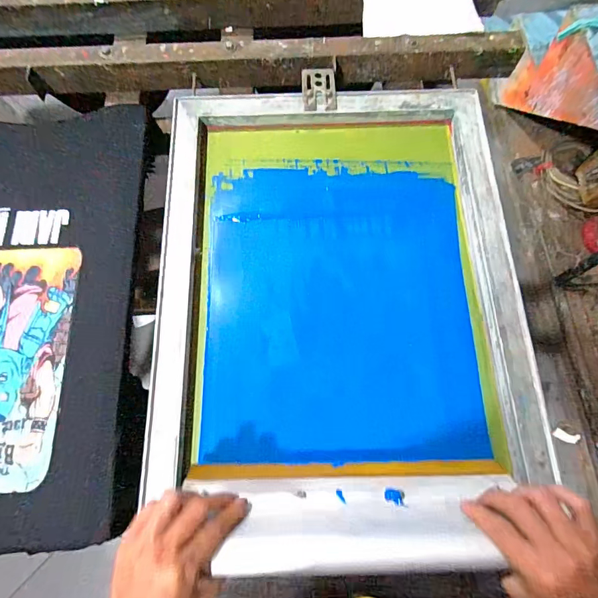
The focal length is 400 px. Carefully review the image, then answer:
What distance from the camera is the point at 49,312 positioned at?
538mm

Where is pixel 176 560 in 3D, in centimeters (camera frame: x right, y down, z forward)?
(-9.6, 20.5, 30.9)

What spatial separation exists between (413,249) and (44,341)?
51.7 cm

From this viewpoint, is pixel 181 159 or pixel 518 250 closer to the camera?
pixel 181 159

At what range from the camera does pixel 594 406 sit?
50.23 inches

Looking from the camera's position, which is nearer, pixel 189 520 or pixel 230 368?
pixel 189 520

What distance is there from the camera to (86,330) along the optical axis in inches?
21.10

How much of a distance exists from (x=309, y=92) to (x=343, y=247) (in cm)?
25.5

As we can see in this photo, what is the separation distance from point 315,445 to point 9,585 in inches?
55.60

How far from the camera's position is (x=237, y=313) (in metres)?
0.53

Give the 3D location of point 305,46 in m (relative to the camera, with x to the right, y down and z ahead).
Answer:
(0.010, -0.402, 0.629)

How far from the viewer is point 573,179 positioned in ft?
4.82

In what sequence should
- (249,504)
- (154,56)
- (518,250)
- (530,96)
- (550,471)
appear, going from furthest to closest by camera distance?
(518,250)
(530,96)
(154,56)
(550,471)
(249,504)

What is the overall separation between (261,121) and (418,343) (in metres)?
0.41

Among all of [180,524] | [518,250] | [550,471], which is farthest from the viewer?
[518,250]

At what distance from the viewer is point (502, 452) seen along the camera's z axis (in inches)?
18.64

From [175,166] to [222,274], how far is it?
0.600 feet

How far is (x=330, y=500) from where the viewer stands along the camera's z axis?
1.292ft

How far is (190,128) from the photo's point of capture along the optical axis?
23.49 inches

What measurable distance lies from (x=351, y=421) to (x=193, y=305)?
0.25 metres

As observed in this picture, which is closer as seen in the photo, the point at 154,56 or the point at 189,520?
the point at 189,520

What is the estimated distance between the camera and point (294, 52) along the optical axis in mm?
630

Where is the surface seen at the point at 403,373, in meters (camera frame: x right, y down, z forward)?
(0.137, 0.098, 0.518)
